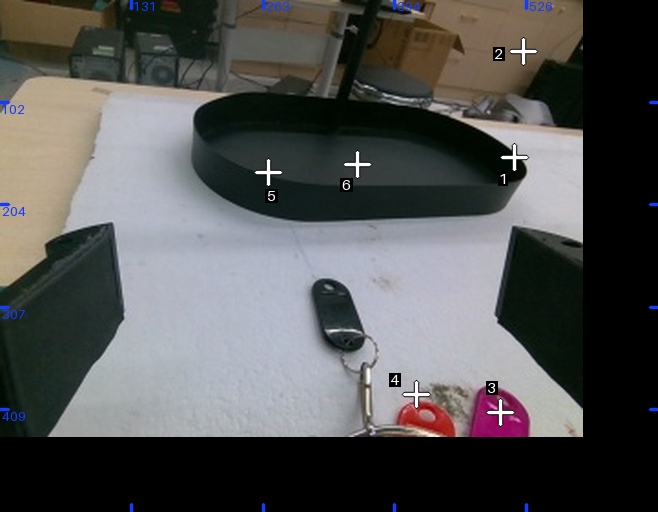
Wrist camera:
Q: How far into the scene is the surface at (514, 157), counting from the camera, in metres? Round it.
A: 0.37
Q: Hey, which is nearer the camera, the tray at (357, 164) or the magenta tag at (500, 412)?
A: magenta tag
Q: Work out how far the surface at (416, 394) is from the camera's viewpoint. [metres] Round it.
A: 0.18
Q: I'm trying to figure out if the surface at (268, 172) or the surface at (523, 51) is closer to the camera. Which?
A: surface at (268, 172)
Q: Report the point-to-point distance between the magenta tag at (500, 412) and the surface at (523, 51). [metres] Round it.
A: 3.26
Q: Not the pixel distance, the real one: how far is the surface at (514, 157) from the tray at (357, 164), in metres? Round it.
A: 0.15
